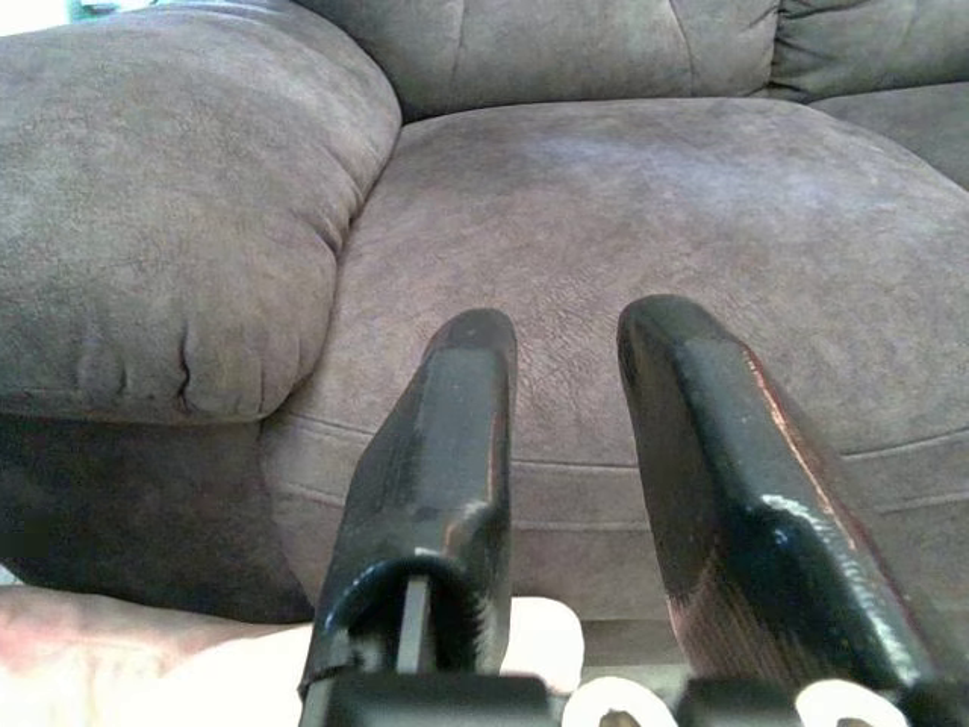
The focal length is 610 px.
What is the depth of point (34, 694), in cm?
34.2
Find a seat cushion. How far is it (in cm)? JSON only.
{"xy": [775, 212], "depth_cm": 41.1}
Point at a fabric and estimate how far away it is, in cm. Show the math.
Location: (451, 53)
Endpoints: (376, 59), (769, 59)
Size in the image = 769 − 376 = 393 px
True size ≈ 45.3 cm
Depth = focal length × true size ÷ size in the image = 610 × 45.3 ÷ 393 = 70.3 cm
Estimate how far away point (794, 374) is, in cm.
33.9
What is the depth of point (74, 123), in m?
0.290
